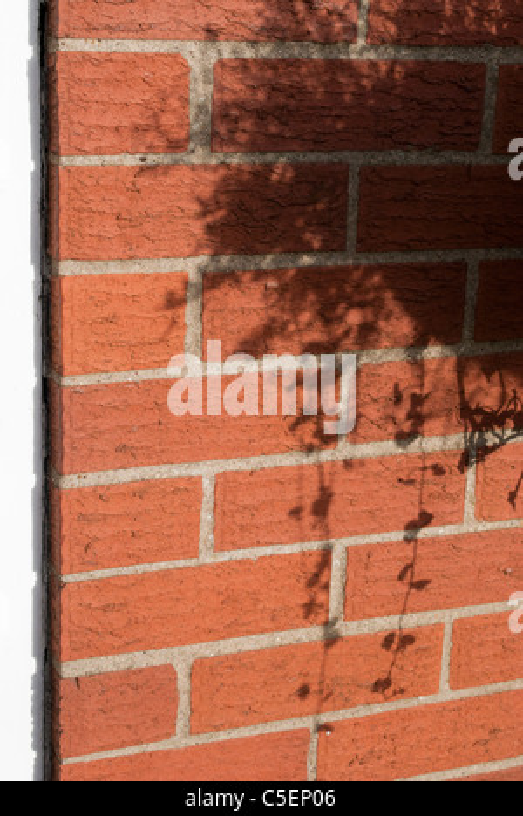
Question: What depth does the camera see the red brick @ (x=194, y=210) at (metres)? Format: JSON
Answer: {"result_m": 1.24}

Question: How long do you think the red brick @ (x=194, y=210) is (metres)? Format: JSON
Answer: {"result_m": 0.21}

